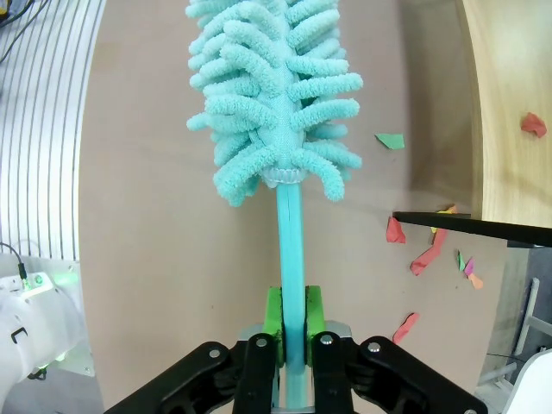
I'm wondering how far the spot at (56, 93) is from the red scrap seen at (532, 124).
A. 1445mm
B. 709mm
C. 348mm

B.

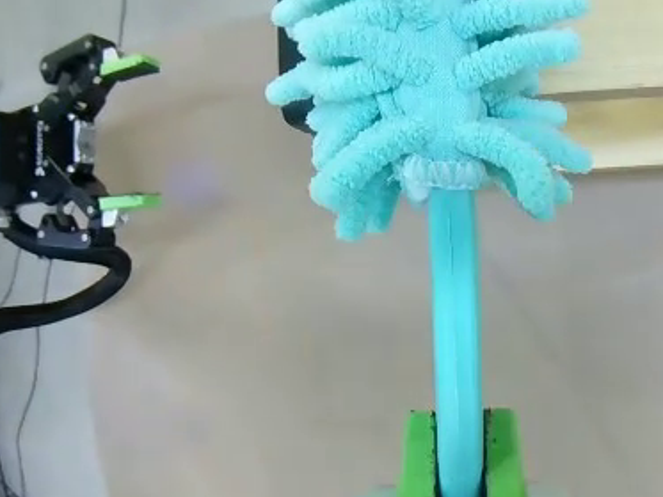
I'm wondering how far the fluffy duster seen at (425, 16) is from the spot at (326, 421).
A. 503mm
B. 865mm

A.

